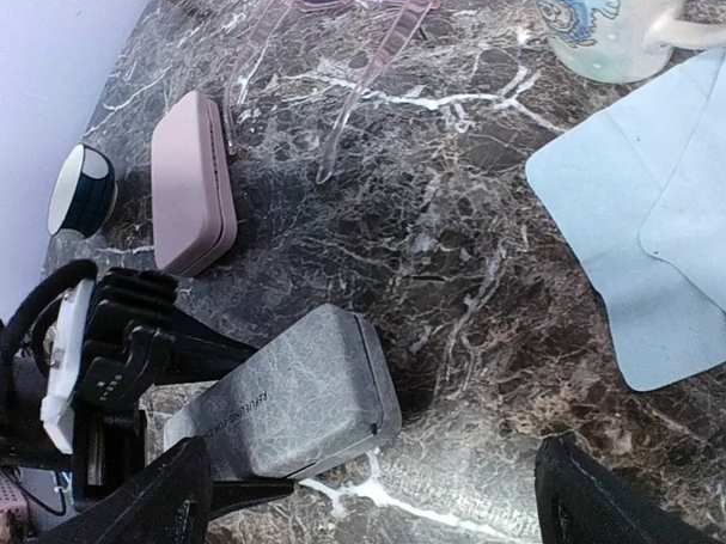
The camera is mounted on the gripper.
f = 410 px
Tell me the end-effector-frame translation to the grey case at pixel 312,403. left by 2.6 cm, down by 4.0 cm, forward by 6.1 cm
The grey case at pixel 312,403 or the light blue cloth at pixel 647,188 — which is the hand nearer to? the grey case
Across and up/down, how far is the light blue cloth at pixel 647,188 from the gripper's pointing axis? right by 12.5 cm, up by 4.9 cm
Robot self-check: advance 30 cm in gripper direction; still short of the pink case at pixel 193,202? nope
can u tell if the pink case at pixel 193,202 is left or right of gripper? left
